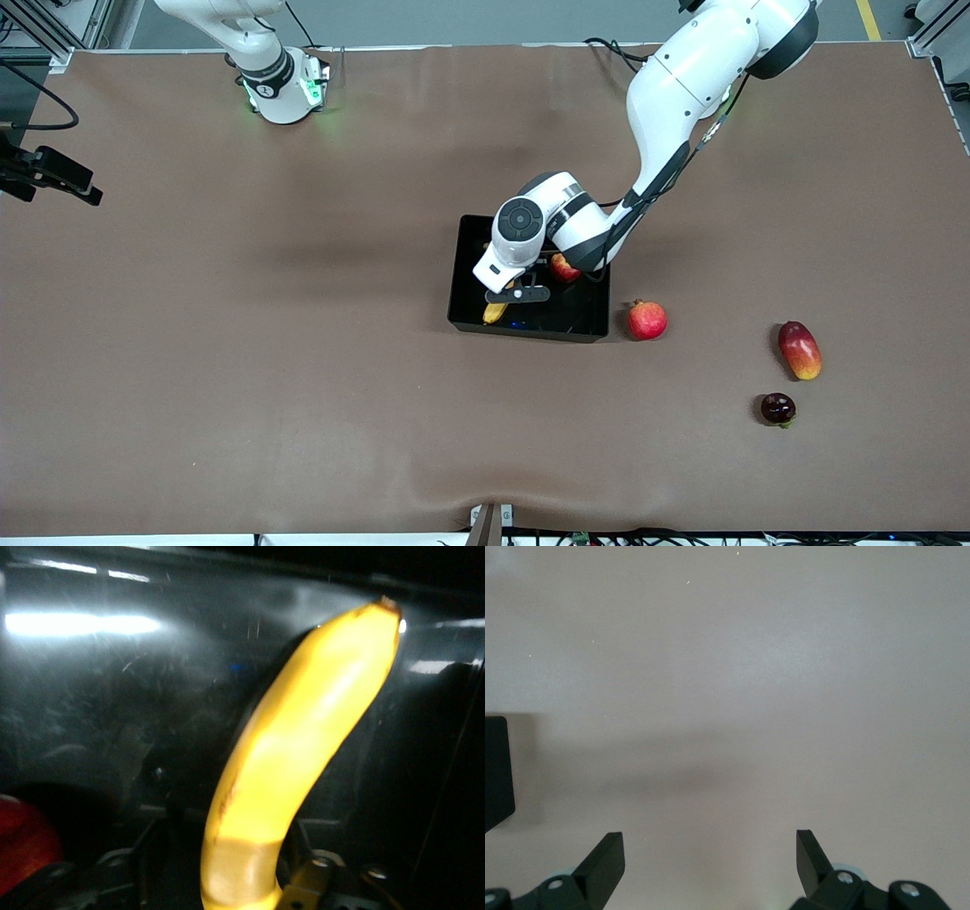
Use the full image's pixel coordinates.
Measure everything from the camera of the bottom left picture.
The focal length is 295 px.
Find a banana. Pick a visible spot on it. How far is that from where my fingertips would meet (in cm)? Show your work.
Where the fingertips would meet: pixel (226, 842), depth ≈ 16.4 cm
Banana: pixel (291, 766), depth ≈ 11.1 cm
Forward = object depth - fingertip depth = 11.1 - 16.4 = -5.3 cm
Right of the fingertips ≈ 2.8 cm
Down from the fingertips ≈ -4.9 cm
Straight-line distance = sqrt(forward^2 + right^2 + down^2) = sqrt((-5.3)^2 + 2.8^2 + (-4.9)^2) = 7.7 cm
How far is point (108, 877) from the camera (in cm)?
10.3
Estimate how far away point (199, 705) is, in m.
0.146
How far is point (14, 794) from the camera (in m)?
0.159
